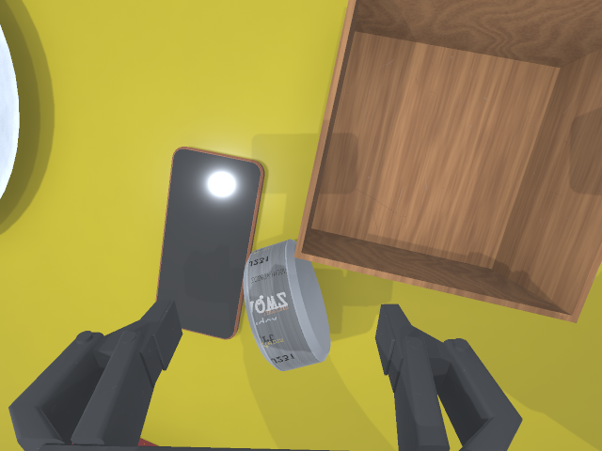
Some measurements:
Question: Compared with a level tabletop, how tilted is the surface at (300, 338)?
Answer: 10 deg.

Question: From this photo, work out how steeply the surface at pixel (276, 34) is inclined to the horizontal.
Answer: 0 deg.

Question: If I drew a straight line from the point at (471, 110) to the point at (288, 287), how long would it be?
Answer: 0.18 m.

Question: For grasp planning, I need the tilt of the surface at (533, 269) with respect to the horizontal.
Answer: 90 deg.

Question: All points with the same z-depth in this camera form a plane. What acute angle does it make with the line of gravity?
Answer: 79 deg.

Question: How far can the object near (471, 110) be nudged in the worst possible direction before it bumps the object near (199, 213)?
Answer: 0.04 m.

